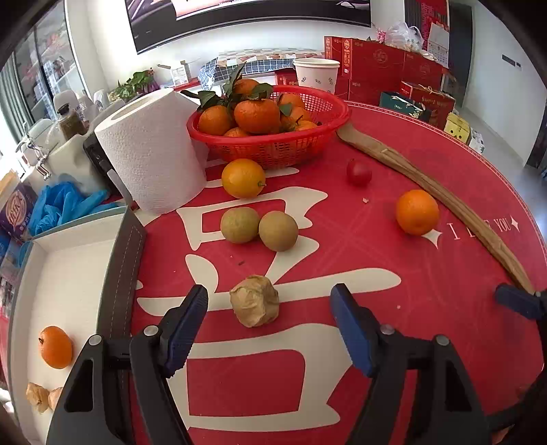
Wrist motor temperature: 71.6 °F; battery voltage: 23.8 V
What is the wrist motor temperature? The wrist motor temperature is 71.6 °F.
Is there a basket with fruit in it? Yes, there is a basket holding orange fruit with green leaves.
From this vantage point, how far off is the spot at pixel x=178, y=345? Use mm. 70 millimetres.
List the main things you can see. Oranges, red basket, paper roll, wooden stick, tray, gripper fingers, table
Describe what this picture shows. Black gripper fingers reach toward a small brownish object on a red table with a white pattern, with fruit, a basket of oranges and a white paper roll nearby.
